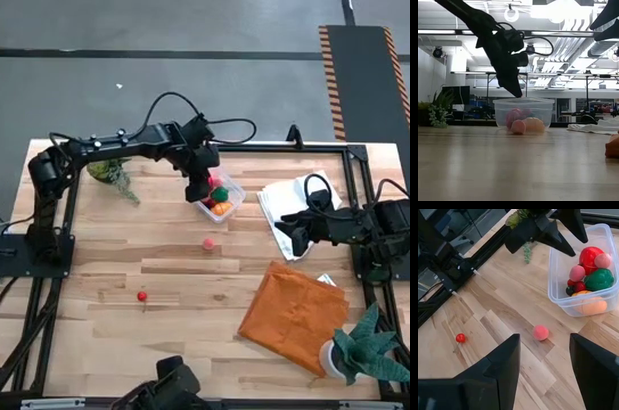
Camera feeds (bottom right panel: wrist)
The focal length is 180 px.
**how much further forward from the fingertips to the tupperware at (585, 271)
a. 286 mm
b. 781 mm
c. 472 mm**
a

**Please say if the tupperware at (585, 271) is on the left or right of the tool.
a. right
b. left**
a

